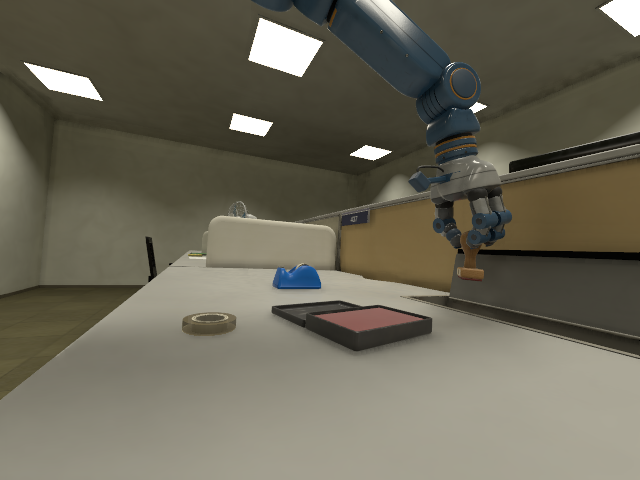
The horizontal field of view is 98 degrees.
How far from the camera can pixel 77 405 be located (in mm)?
128

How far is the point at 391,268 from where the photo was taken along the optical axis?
0.835m

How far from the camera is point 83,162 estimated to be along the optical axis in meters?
4.581

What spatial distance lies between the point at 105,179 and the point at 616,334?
6.032 m

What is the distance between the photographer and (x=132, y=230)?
15.897 ft

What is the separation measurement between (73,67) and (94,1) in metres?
1.282

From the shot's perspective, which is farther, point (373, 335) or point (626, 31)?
point (626, 31)

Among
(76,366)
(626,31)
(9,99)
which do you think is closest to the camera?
(76,366)

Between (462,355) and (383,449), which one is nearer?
(383,449)

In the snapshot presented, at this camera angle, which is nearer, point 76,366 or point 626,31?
point 76,366

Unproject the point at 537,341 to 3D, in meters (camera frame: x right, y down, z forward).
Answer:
(0.216, 0.101, 0.274)

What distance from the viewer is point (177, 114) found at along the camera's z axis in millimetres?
4047

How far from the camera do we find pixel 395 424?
127mm

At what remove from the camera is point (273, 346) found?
21.9cm

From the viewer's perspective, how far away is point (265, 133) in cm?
451.2

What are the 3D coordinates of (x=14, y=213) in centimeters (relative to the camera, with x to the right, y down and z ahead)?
(-402.4, -34.9, 364.1)

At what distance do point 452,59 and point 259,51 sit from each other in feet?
6.004

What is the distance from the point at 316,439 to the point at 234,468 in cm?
3.3

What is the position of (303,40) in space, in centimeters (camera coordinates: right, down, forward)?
(-14.7, -177.6, 246.1)

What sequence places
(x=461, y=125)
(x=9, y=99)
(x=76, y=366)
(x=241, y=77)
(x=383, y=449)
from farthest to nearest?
(x=9, y=99) → (x=241, y=77) → (x=461, y=125) → (x=76, y=366) → (x=383, y=449)

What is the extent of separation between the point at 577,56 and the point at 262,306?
3.641m

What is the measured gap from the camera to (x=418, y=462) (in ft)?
0.343

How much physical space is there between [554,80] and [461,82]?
3573 millimetres
